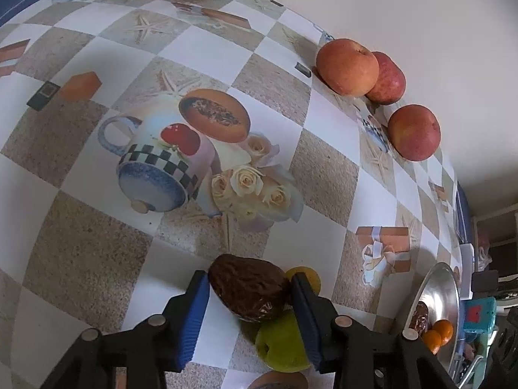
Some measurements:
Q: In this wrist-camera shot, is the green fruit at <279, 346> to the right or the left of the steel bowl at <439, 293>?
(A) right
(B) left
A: B
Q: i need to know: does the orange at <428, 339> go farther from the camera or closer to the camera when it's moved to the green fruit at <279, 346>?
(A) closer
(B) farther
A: A
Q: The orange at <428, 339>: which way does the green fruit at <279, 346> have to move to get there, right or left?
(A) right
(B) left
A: A
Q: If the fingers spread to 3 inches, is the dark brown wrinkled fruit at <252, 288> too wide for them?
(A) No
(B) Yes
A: A
